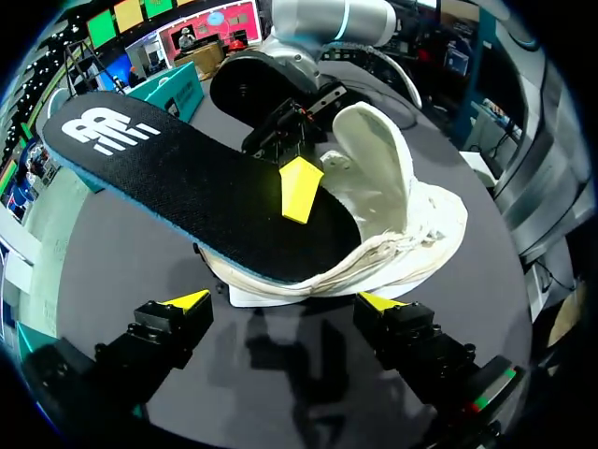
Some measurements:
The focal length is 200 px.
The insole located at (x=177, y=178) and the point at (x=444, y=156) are 41.8 centimeters apart.
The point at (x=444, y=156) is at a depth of 28.4 centimeters.
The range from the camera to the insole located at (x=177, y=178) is 8.2 centimeters.
